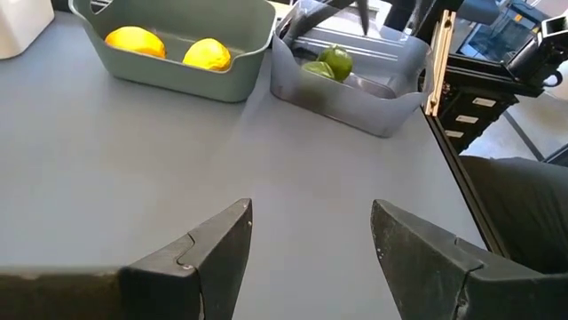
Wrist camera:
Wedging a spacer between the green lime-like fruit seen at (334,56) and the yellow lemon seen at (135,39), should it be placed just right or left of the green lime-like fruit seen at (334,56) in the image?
left
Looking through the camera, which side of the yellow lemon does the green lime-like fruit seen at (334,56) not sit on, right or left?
left
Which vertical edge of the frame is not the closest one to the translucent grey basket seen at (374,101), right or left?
left
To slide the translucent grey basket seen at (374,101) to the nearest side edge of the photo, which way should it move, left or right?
right
